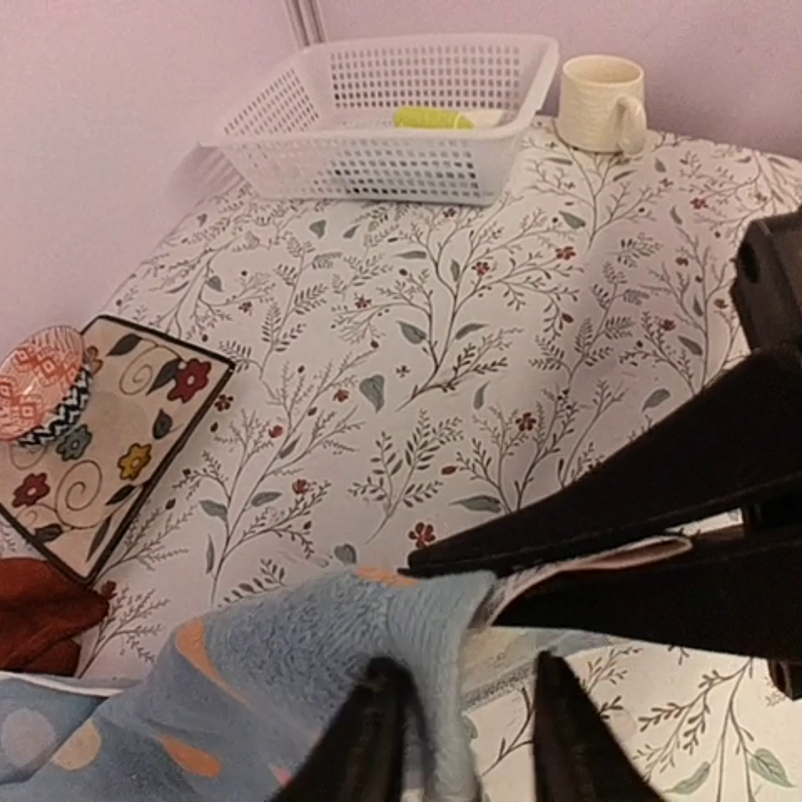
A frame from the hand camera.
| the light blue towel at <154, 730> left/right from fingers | 16.7 centimeters left |
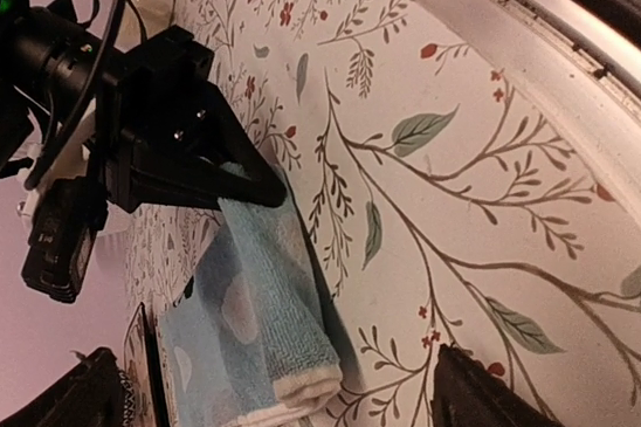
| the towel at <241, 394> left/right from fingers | 2.2 centimeters left |
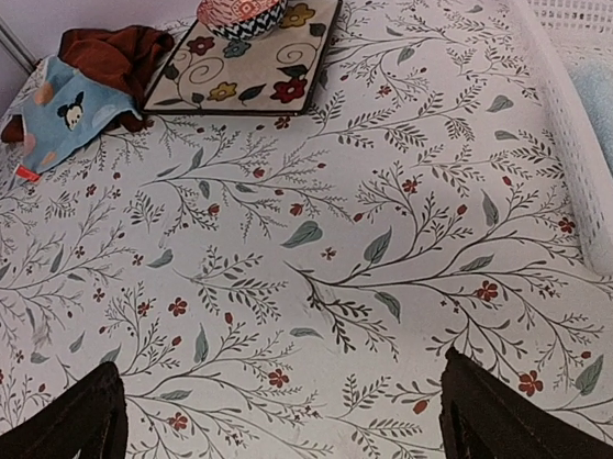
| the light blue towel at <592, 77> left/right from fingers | 24.9 centimeters right |
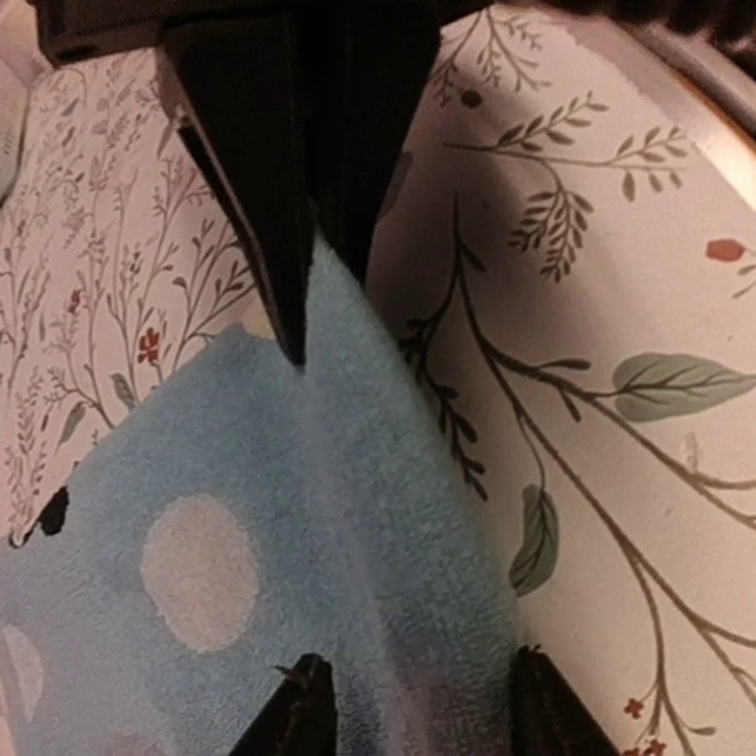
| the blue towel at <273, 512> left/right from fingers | 3.8 centimeters left |
